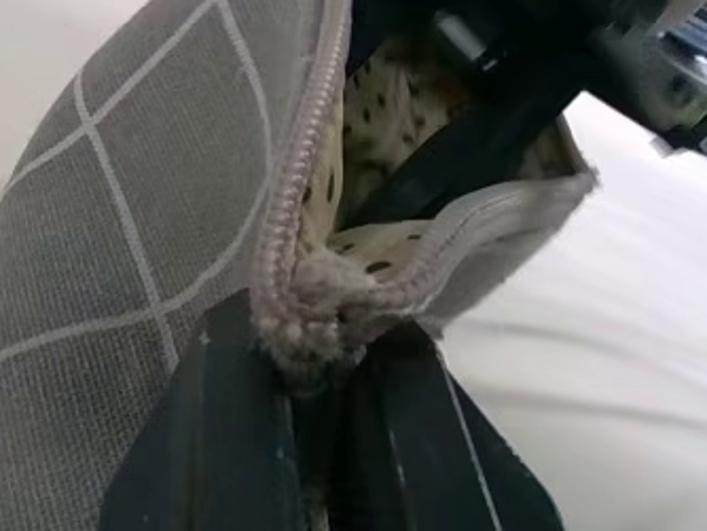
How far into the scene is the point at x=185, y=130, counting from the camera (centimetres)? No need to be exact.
Roughly 13 cm from the viewpoint.
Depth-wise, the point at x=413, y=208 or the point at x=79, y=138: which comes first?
The nearer one is the point at x=79, y=138.
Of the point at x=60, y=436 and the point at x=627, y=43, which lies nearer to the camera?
Closer: the point at x=60, y=436
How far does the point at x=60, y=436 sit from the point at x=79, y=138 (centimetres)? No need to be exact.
About 6 cm apart.
